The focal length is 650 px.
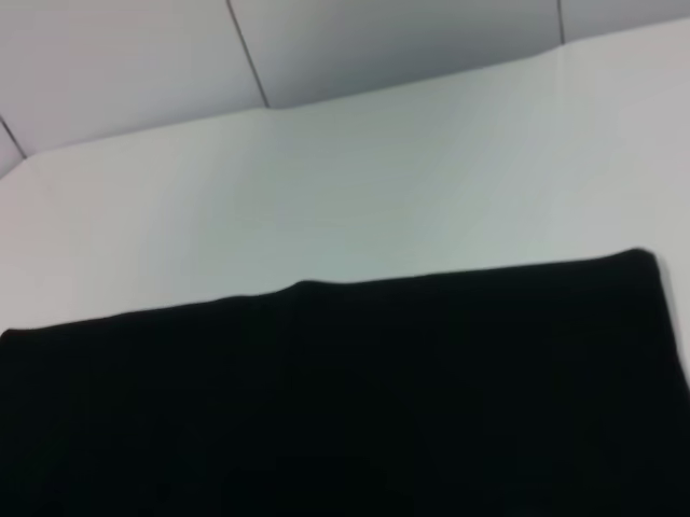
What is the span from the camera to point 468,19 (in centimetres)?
77.7

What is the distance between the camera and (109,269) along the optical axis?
0.639 meters

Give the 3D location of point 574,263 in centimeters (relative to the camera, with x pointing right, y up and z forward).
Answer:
(15.0, -0.2, 44.4)

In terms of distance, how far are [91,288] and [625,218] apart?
18.43 inches

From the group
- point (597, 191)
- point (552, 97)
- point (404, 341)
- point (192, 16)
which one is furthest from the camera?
point (192, 16)

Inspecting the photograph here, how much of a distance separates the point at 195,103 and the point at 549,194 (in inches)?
21.78

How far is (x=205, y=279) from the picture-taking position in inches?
22.48

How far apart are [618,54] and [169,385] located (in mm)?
581

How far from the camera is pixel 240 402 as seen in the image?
42.6 cm

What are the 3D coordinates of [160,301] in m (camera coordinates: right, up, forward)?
(-0.164, -0.035, 0.563)

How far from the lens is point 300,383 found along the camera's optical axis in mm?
423

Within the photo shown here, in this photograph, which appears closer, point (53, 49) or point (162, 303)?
point (162, 303)

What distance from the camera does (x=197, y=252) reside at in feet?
2.023

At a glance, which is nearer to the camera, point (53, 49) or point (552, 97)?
point (552, 97)

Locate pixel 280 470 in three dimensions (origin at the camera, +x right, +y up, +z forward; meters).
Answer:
(-0.040, -0.118, 0.370)

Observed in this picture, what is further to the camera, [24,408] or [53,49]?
[53,49]

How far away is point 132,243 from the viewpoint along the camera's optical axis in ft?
2.209

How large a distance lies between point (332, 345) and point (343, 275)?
0.085m

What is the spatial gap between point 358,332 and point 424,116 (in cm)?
35.7

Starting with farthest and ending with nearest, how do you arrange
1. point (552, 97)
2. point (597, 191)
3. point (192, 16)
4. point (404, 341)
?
point (192, 16) > point (552, 97) > point (597, 191) > point (404, 341)

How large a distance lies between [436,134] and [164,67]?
408 mm

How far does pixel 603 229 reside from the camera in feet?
1.537

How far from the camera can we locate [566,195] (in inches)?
20.42
